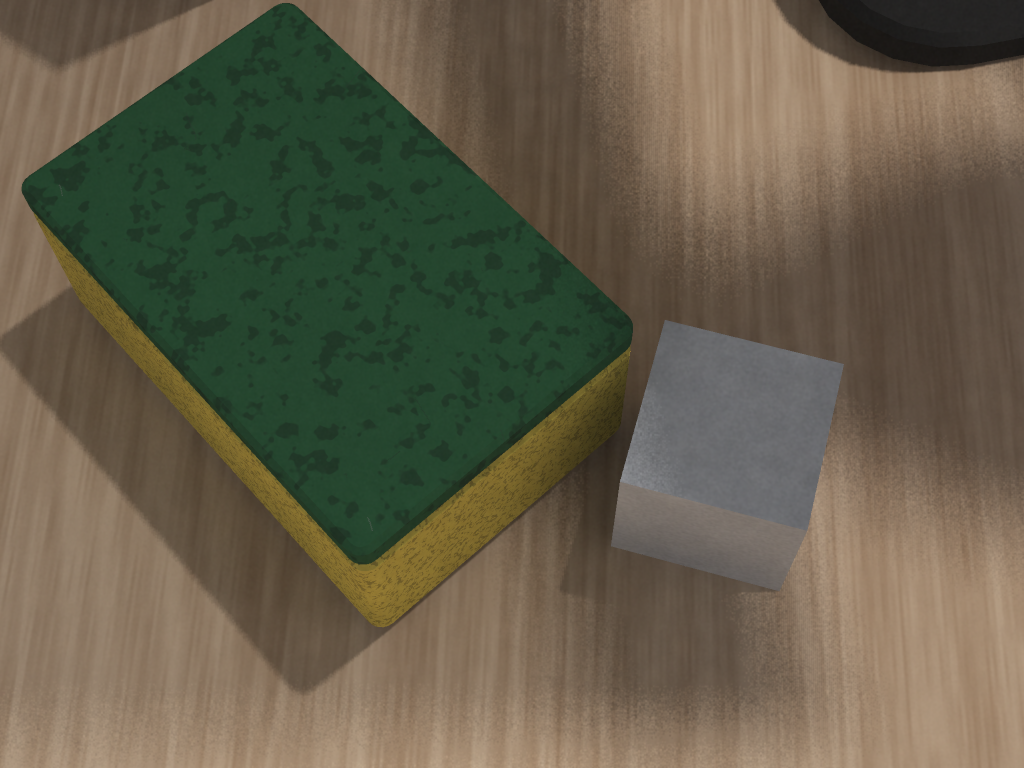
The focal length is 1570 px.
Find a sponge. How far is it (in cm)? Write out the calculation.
Location: (337, 306)
Edge pixels: (156, 88), (530, 504)
Apparent size = √((530 - 156)² + (504 - 88)²) = 559 px
Real size ≈ 9.5 cm
Distance from the camera = focal length × real size / apparent size = 1570 × 9.5 / 559 = 26.7 cm
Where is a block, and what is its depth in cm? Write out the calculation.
Location: (726, 455)
Edge pixels: (698, 568), (754, 342)
Apparent size = √((754 - 698)² + (568 - 342)²) = 233 px
Real size ≈ 4.0 cm
Distance from the camera = focal length × real size / apparent size = 1570 × 4.0 / 233 = 27.0 cm
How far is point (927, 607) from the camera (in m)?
0.265
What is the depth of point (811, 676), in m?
0.260
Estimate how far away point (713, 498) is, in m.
0.242
